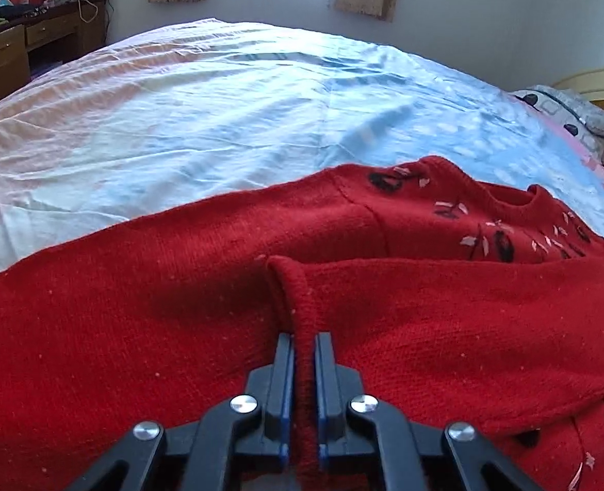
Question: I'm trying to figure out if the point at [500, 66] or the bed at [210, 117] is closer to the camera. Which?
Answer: the bed at [210, 117]

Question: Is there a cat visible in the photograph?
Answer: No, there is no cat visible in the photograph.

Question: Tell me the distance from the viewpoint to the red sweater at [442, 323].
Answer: around 13.4 cm

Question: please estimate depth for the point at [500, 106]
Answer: around 68.0 cm

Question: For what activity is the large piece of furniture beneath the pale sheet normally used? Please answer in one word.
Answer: Sleeping

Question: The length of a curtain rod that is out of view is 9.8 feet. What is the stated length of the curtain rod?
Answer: The stated length of the curtain rod is 9.8 feet.

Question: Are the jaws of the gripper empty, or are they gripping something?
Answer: The jaws are gripping a fold of fabric.

